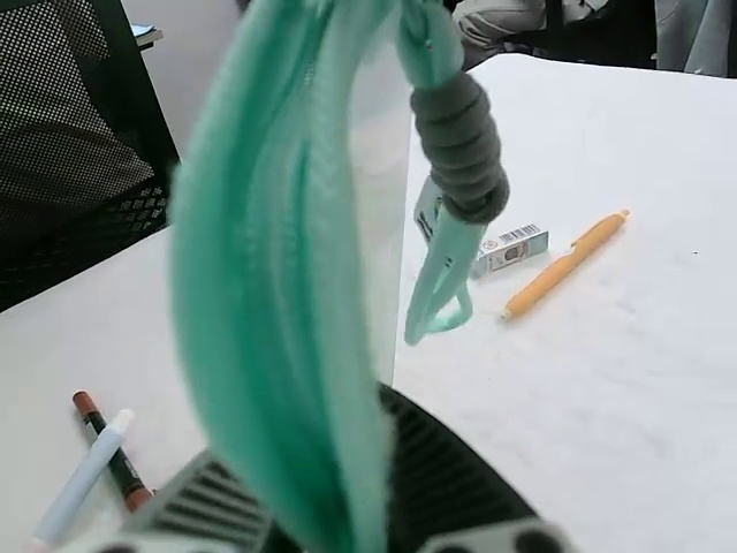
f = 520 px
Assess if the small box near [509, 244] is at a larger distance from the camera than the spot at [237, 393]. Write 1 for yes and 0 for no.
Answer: 1
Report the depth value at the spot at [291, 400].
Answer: About 87 mm from the camera.
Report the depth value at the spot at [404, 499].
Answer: Around 89 mm.
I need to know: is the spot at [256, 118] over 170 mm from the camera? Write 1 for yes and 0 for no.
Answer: 0
